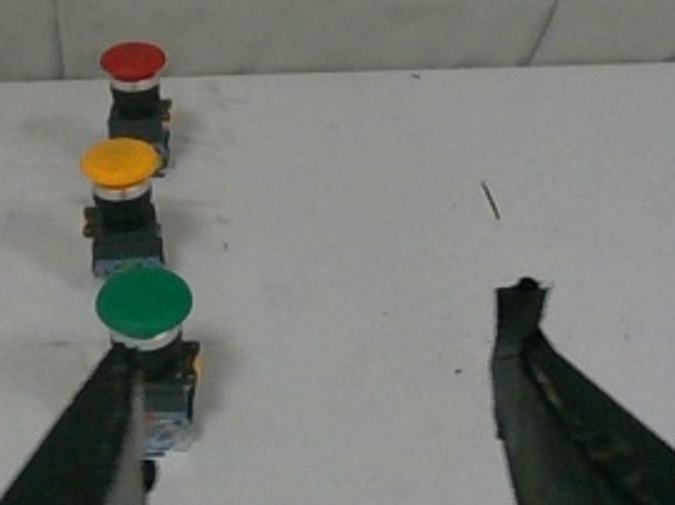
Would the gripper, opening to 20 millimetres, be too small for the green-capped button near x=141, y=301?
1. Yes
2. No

1

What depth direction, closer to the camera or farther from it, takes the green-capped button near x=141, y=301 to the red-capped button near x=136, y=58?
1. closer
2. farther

2

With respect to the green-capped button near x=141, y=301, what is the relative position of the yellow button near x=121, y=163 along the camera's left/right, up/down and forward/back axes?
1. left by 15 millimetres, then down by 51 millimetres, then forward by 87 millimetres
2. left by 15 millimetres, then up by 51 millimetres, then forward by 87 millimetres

2

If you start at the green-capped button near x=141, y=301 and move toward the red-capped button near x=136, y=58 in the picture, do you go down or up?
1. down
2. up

2

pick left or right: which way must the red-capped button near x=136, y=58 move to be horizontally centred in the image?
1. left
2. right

2

